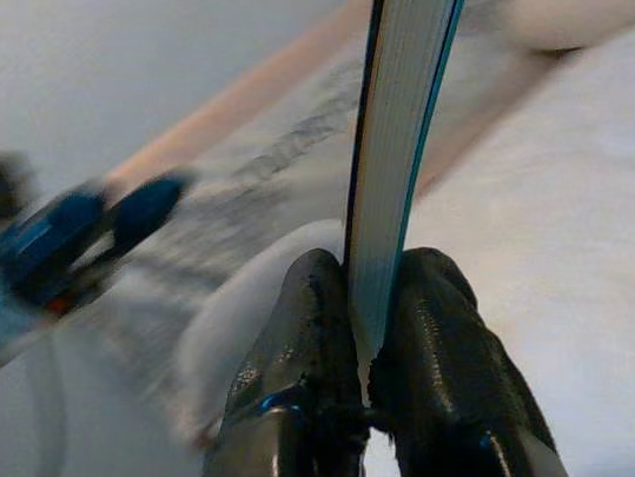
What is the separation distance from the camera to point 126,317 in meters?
0.959

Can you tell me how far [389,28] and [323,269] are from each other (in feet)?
0.129

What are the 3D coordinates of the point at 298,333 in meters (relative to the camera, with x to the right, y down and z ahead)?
(-0.003, 0.013, 0.068)

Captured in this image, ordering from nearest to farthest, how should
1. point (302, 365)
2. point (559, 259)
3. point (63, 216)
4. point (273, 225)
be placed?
point (302, 365), point (63, 216), point (559, 259), point (273, 225)

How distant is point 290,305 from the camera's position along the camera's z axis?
7.4 centimetres

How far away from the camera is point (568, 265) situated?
421 mm

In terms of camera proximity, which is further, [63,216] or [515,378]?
[63,216]

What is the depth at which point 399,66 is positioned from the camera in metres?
0.063

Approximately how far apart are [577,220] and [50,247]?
0.462 m

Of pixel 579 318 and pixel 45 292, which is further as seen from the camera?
pixel 579 318

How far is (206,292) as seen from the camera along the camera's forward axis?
3.184 ft

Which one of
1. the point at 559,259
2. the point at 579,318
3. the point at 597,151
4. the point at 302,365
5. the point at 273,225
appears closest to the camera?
the point at 302,365

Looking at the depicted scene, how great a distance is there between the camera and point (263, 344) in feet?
0.229

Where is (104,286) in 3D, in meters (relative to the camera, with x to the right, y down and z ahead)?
(-0.144, 0.033, 0.327)

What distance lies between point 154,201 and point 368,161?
0.262 m

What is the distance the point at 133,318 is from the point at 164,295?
74 mm

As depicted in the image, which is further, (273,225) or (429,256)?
(273,225)

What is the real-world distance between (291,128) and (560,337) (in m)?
0.808

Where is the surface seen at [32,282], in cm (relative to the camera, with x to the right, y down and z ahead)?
(-16.1, 2.5, 27.3)

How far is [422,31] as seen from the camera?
61 mm

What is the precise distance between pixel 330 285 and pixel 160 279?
953 millimetres

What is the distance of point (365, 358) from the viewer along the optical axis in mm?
83

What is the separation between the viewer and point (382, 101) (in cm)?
6.5
